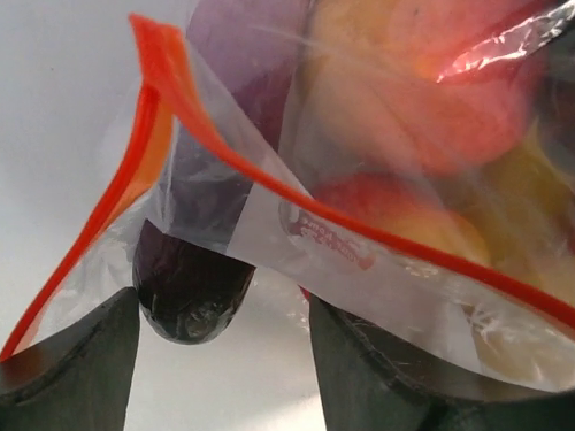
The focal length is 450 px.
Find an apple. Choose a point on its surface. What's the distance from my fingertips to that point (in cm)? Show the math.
Where the fingertips would meet: pixel (223, 300), depth ≈ 14.9 cm
Apple: pixel (389, 82), depth ≈ 16.7 cm
Ahead = object depth - fingertip depth = 16.7 - 14.9 = 1.8 cm
Right of the fingertips ≈ 6.2 cm
Down from the fingertips ≈ -7.9 cm
Straight-line distance = sqrt(ahead^2 + right^2 + down^2) = sqrt(1.8^2 + 6.2^2 + (-7.9)^2) = 10.2 cm
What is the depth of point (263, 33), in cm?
16.5
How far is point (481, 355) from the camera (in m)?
0.173
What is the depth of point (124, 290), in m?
0.140
